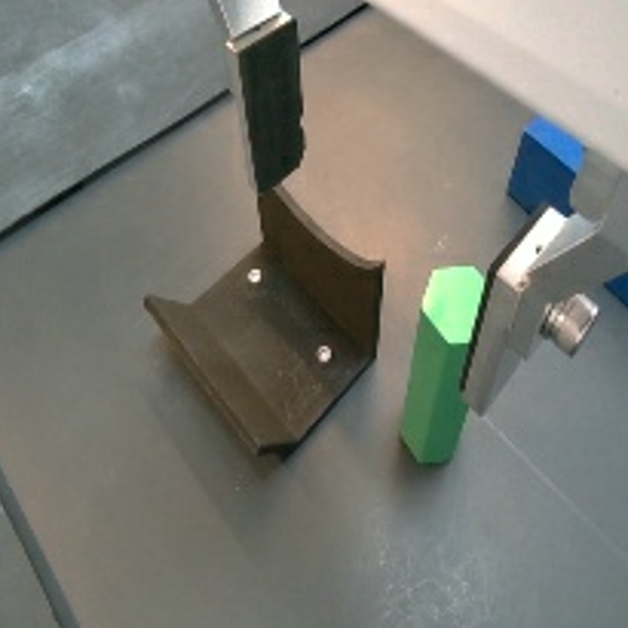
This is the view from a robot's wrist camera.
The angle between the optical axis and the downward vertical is 40°.
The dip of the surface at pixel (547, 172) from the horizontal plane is 90°.
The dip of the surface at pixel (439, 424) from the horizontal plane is 90°.
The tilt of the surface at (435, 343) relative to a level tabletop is 88°.
